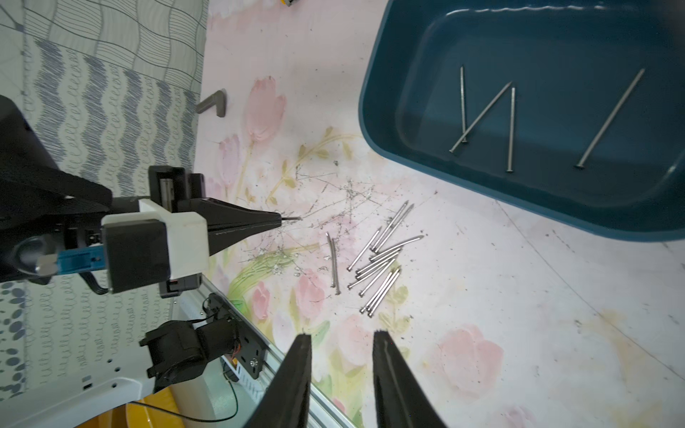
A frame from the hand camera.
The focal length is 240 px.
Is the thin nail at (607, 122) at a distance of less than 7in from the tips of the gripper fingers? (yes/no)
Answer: No
